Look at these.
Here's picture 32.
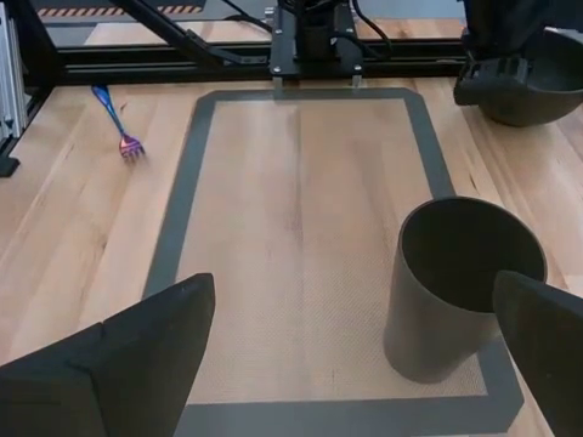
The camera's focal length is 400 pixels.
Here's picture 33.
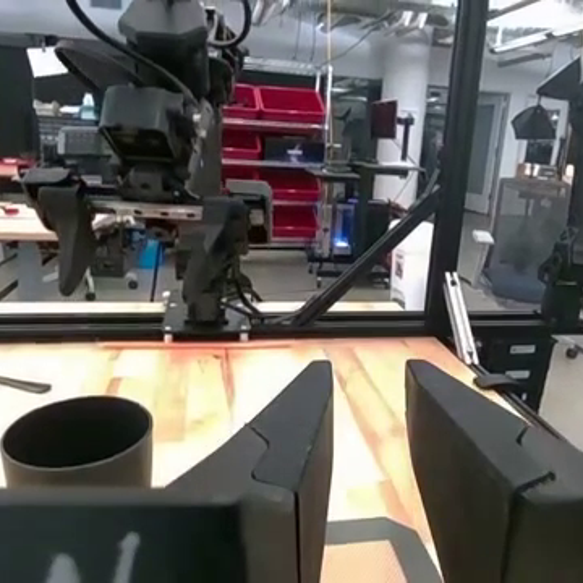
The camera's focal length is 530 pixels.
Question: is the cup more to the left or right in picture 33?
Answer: left

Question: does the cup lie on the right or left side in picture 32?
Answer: right

